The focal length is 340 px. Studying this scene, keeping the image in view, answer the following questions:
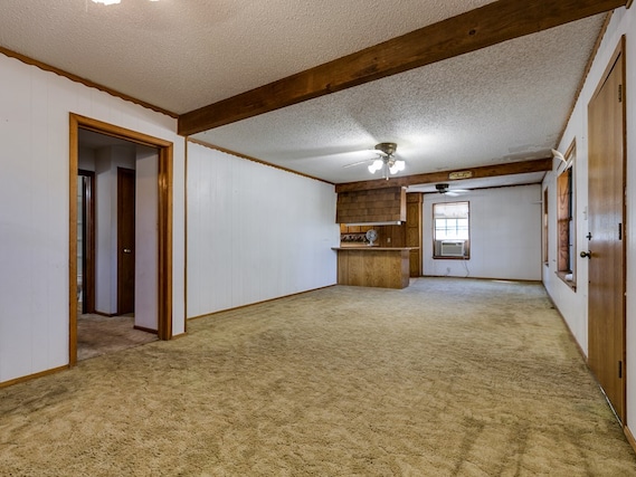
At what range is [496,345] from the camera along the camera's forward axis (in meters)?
3.52

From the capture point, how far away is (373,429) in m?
1.95

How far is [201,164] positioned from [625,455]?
4.87 m

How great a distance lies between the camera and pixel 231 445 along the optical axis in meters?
1.77

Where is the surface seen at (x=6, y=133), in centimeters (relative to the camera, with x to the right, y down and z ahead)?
(-235, -79, 247)

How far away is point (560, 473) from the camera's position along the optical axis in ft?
5.29

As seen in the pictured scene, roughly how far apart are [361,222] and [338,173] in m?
1.53

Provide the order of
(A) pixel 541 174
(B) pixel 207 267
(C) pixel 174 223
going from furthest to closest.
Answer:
1. (A) pixel 541 174
2. (B) pixel 207 267
3. (C) pixel 174 223

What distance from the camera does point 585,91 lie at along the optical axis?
3.12 meters

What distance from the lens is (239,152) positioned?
5374mm

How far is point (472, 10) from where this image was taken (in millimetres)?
2172

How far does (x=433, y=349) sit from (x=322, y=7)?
9.92 feet

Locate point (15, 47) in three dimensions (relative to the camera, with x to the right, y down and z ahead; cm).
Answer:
(-225, -142, 245)

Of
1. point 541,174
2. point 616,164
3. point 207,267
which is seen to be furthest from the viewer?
point 541,174

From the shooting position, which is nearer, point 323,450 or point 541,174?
point 323,450

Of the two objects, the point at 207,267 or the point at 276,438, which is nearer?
the point at 276,438

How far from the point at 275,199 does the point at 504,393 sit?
4746 millimetres

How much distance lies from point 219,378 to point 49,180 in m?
2.13

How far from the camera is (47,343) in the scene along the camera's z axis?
2678 mm

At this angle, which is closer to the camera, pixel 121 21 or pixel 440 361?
pixel 121 21

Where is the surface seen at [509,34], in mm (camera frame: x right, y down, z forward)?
(1145, -1230, 2110)

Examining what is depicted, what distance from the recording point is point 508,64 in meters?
2.82

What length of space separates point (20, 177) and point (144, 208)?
4.80ft
